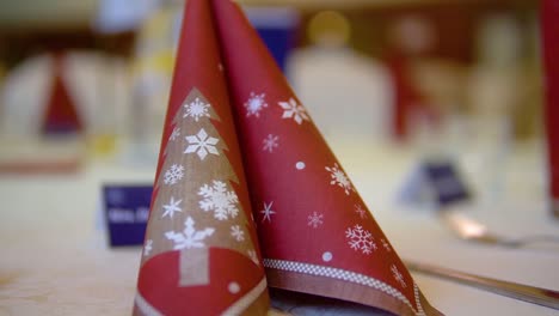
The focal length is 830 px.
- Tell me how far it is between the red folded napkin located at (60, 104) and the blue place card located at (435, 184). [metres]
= 0.96
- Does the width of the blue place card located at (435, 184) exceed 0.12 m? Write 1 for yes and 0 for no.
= 0
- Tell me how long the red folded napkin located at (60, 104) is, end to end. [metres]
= 0.16
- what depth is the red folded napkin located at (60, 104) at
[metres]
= 1.70
